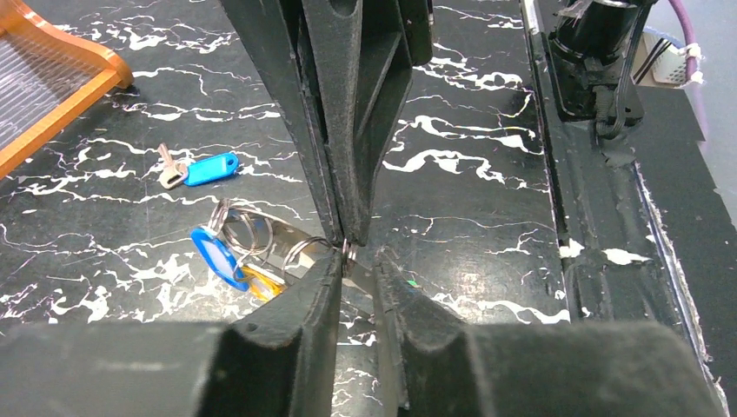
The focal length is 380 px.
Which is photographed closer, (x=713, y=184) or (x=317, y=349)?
(x=317, y=349)

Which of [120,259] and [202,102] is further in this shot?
[202,102]

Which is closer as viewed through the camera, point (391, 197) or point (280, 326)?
point (280, 326)

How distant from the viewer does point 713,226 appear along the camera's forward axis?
27.1 cm

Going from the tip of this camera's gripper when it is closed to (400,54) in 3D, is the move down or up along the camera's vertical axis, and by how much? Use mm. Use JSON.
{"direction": "up", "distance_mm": 79}

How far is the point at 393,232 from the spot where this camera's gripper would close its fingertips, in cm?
13.2

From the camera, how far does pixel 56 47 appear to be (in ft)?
1.195

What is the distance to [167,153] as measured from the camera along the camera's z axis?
32.4 cm

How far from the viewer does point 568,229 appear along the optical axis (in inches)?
10.94

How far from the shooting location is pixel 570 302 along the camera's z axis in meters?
0.248

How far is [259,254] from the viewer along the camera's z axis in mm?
150

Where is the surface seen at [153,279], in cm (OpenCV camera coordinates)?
(-14.8, 4.8, 26.5)

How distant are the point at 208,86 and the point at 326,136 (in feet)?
0.989

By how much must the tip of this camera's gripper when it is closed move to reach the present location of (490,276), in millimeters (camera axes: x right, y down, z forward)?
(91, 27, 109)

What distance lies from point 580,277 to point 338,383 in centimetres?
17.8

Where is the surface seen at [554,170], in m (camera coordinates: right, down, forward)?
(0.159, -0.034, 0.308)

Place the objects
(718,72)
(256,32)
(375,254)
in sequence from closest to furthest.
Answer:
(256,32), (375,254), (718,72)

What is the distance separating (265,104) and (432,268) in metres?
0.218

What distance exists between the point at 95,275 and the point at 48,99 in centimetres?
21.3

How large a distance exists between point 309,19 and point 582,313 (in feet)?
0.801

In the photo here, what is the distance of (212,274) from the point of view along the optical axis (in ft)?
0.870

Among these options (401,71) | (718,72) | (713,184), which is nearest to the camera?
(401,71)

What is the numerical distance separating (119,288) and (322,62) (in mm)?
242

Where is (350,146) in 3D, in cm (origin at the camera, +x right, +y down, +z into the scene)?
(-0.3, -2.1, 11.9)

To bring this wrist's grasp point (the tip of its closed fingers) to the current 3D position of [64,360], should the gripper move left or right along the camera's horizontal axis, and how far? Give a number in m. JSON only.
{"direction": "left", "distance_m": 0.023}

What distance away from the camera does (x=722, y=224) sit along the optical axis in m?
0.271

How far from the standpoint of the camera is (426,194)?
295mm
